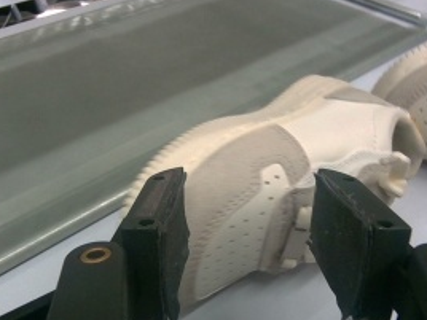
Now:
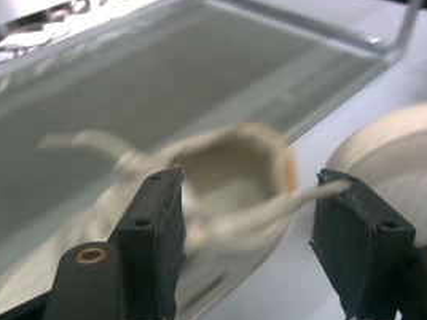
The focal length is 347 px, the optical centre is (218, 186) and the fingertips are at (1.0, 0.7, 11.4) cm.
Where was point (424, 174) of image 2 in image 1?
out of view
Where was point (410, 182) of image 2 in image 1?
out of view
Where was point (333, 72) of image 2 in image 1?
[378, 37]
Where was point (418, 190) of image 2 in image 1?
out of view
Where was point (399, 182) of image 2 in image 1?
out of view
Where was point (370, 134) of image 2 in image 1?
[415, 58]
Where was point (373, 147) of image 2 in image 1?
[418, 66]
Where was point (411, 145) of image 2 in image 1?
out of view
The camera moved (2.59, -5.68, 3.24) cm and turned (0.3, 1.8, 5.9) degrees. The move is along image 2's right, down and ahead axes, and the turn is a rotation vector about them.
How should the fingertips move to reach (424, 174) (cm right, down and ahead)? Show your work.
Match in image 1: out of view, so can't triangulate
Depth by eye: about 15.0 cm
Right of the camera = (x - centre x) * depth / focal length = (424 - 218) * 15.0 / 347 = 8.9 cm
Down from the camera = (y - centre y) * depth / focal length = (174 - 186) * 15.0 / 347 = -0.5 cm
Offset = (right, down, depth) - fingertips = (8.9, -0.5, 15.0) - (1.0, 0.7, 11.4) = (7.9, -1.2, 3.6) cm
Between the fingers? no
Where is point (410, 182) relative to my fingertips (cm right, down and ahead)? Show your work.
Match in image 1: out of view, so can't triangulate
Depth by eye: about 15.3 cm
Right of the camera = (x - centre x) * depth / focal length = (410 - 218) * 15.3 / 347 = 8.5 cm
Down from the camera = (y - centre y) * depth / focal length = (182 - 186) * 15.3 / 347 = -0.2 cm
Offset = (right, down, depth) - fingertips = (8.5, -0.2, 15.3) - (1.0, 0.7, 11.4) = (7.5, -0.9, 3.9) cm
Between the fingers? no
